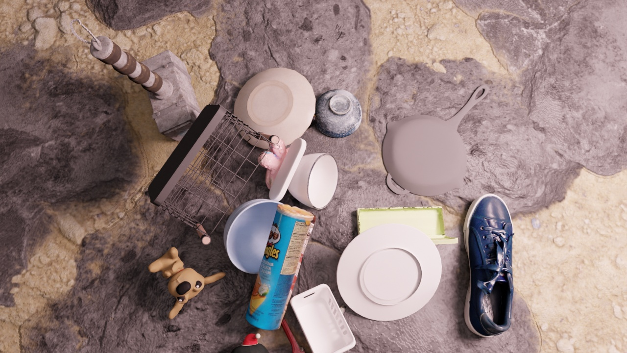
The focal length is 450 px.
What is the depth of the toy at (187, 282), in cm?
86.1
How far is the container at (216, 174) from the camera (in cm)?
85.8
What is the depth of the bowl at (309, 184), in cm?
92.6
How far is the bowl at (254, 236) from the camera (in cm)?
88.8
